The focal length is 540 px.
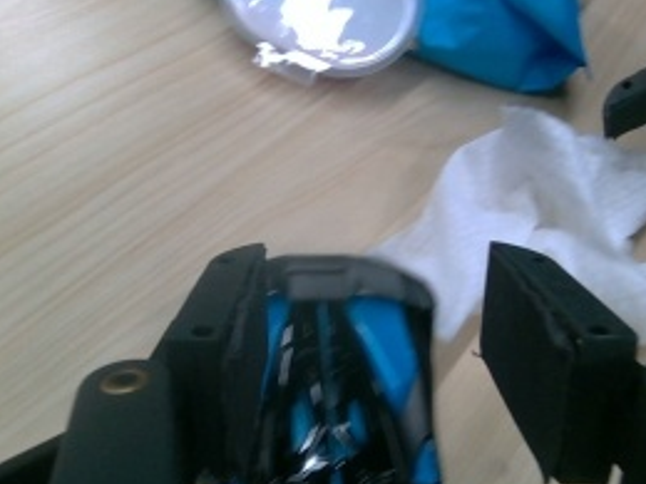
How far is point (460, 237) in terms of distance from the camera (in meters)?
0.195

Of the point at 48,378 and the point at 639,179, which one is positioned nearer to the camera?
the point at 48,378

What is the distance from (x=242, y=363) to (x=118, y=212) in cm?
13.7

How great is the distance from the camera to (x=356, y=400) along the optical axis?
0.145 meters

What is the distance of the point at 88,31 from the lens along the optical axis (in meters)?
0.243

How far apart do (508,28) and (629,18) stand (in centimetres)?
13.1

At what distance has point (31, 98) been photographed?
0.219 m

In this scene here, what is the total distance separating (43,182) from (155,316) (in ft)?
0.229

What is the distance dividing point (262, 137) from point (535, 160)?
107 mm

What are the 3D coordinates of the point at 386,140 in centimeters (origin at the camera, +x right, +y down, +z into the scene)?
(2.7, -4.4, 23.5)

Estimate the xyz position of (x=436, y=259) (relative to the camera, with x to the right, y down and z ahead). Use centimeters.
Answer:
(4.1, 0.6, 19.6)

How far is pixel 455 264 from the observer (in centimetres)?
19.4

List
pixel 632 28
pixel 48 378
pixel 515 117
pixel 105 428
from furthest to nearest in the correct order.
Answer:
pixel 632 28
pixel 515 117
pixel 48 378
pixel 105 428

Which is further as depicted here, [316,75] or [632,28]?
[632,28]

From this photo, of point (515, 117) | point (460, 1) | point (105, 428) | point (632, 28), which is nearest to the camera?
point (105, 428)

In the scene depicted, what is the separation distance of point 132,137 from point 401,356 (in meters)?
0.138

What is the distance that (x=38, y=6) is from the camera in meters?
0.246

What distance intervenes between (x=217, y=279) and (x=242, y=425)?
0.024 m

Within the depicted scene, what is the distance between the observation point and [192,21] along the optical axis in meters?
0.255

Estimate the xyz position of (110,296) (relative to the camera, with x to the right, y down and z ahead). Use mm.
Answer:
(-72, 18, 182)

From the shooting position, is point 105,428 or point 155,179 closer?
point 105,428

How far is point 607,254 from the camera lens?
0.578 feet

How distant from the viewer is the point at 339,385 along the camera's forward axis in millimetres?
147
